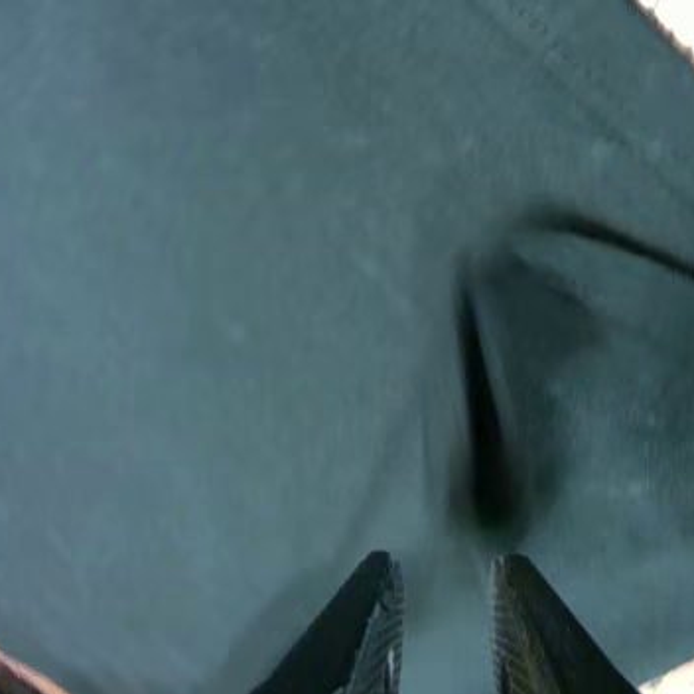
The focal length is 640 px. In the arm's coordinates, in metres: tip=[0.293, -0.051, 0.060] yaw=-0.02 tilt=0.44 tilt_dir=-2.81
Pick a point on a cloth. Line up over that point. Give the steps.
Cloth: at (215, 259)
Where the gripper would land: (567, 355)
Error right in the image ≈ -0.104 m
Error up in the image ≈ 0.003 m
Image right, in the arm's axes = (cos(yaw), sin(yaw)) = (cos(-0.02), sin(-0.02)) = (1.000, -0.020)
Image up, in the arm's axes = (-sin(yaw), cos(yaw)) = (0.020, 1.000)
Move = error right · image right + error up · image up = -0.104 · (1.000, -0.020) + 0.003 · (0.020, 1.000) = (-0.104, 0.005) m
Target = tip + move = (0.293, -0.051) + (-0.104, 0.005) = (0.189, -0.046) m
Distance to move = √((-0.104)² + 0.005²) = 0.104 m
Already lined up (within 0.02 m)? 0.104 ≥ 0.02, so no
